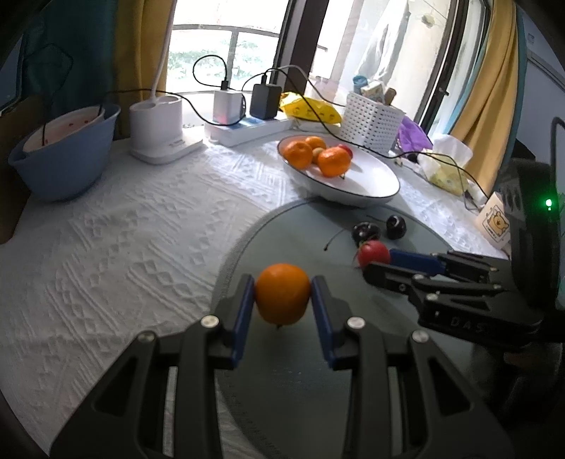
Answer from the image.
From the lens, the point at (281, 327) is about 0.135 m away.
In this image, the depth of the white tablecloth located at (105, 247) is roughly 0.143 m.
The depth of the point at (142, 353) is 0.055 m.
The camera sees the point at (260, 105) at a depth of 0.345 m.
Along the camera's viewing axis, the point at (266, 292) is 0.112 m out.
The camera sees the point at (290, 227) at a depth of 0.208 m.
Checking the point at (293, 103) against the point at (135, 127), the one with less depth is the point at (135, 127).
